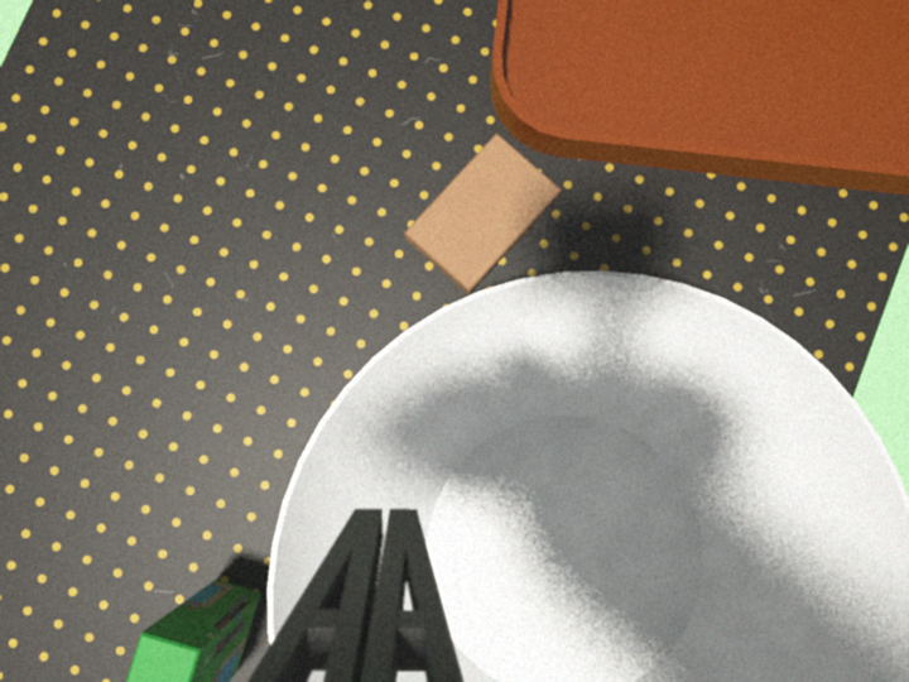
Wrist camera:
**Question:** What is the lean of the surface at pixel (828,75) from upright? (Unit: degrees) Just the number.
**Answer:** 90

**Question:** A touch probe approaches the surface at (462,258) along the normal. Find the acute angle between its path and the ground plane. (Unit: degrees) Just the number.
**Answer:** 90

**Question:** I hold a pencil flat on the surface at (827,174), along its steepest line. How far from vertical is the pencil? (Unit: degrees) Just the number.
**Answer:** 0

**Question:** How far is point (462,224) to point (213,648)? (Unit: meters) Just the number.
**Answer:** 0.189

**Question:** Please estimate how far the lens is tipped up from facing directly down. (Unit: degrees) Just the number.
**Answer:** 5

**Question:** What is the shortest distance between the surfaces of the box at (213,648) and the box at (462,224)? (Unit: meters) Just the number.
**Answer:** 0.155

